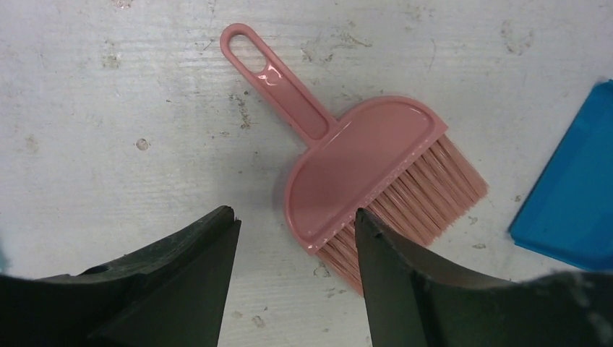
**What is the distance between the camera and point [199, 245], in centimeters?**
10.1 cm.

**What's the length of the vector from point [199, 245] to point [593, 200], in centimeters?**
29.3 cm.

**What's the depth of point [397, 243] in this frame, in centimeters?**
10.3 cm.

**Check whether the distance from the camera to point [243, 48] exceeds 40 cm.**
No.

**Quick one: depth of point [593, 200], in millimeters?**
240 mm.

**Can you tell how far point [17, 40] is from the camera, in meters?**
0.159 m.

